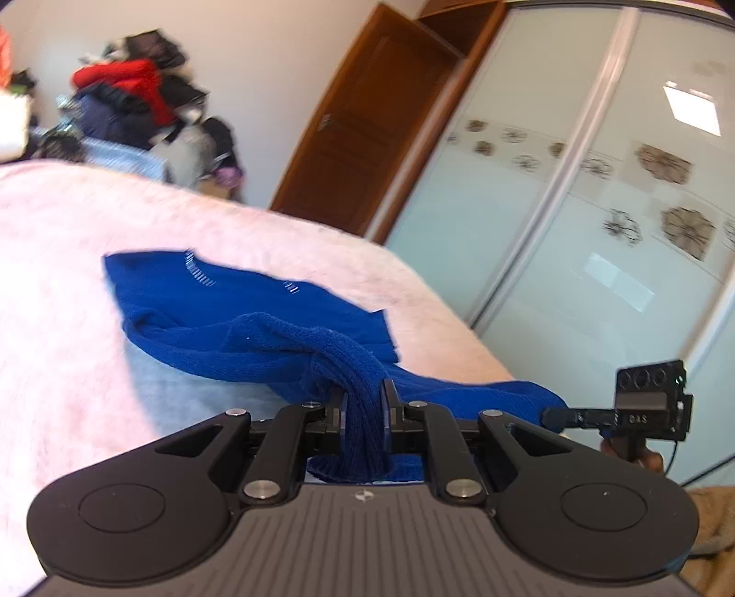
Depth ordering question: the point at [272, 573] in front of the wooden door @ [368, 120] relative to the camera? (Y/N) Y
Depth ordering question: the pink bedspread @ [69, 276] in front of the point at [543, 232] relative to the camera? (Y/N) Y
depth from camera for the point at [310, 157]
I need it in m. about 2.513 metres
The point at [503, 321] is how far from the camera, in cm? about 116.6 centimetres
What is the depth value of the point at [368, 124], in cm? about 252.1 centimetres
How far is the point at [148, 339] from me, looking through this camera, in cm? about 29.9 centimetres
